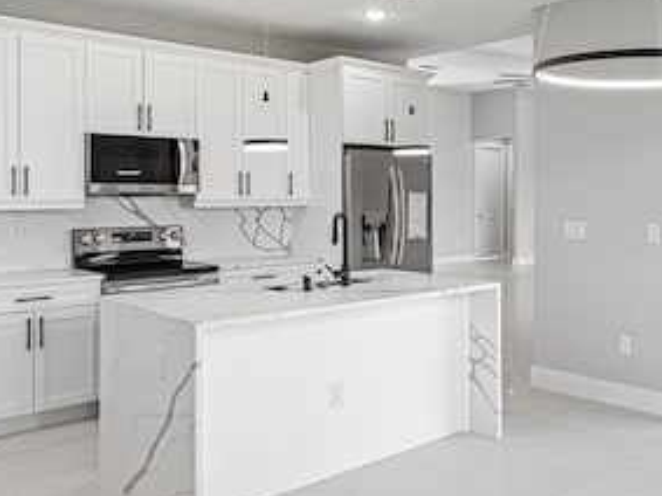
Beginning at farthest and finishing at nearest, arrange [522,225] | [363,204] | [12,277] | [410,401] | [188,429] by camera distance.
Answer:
[522,225], [363,204], [12,277], [410,401], [188,429]

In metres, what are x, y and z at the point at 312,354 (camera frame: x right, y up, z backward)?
(-0.07, -0.49, -3.53)

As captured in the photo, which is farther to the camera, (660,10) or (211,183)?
(211,183)

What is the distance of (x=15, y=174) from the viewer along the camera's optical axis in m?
4.80

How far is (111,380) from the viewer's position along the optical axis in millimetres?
3613

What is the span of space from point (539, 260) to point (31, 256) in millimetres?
3317

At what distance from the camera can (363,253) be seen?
6.10 metres

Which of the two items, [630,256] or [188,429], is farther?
[630,256]

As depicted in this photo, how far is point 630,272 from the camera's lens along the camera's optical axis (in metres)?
4.48

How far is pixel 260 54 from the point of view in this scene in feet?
20.5

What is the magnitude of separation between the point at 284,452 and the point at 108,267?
2.26 metres

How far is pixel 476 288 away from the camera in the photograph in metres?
3.97

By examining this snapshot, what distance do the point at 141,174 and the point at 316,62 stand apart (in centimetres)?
198

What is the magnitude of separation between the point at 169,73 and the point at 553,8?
8.65 feet

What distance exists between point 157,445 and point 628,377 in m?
2.85

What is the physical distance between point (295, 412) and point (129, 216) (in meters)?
2.60

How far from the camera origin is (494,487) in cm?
337

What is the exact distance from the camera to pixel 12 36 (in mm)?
4755

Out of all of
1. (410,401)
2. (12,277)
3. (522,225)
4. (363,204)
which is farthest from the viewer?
(522,225)

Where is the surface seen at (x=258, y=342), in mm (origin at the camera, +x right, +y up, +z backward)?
(-294, -407, -3353)

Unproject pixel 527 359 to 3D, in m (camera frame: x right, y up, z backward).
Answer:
(1.57, -0.89, -5.86)

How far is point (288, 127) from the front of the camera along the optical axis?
597cm
